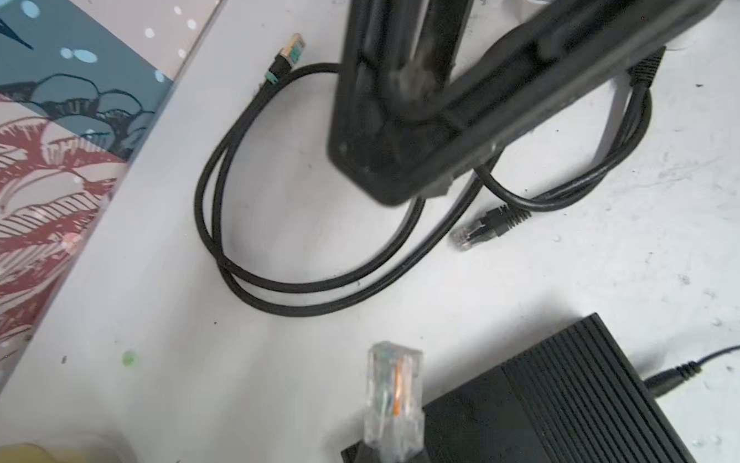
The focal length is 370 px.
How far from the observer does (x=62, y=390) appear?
0.291 m

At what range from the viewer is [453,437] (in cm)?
17.2

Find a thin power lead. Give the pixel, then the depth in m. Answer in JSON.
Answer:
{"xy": [668, 376], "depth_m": 0.160}

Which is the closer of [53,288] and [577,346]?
[577,346]

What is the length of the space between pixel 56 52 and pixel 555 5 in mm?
401

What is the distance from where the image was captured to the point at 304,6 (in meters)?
0.334

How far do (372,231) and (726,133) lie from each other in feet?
0.680

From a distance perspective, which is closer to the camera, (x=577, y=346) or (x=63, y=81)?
(x=577, y=346)

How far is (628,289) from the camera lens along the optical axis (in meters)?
0.189

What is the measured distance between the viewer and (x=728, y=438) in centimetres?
15.9

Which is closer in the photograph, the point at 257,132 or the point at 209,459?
the point at 209,459

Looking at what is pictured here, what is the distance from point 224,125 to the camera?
0.321m

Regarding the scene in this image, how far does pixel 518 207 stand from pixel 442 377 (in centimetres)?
9.8

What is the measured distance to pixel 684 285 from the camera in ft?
0.597

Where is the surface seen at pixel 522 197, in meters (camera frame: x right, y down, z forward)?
(0.084, -0.017, 0.202)

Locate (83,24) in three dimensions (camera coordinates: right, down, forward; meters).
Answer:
(-0.238, -0.161, 0.326)

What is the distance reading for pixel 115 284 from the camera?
1.003 ft

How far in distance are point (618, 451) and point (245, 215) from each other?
25.9cm
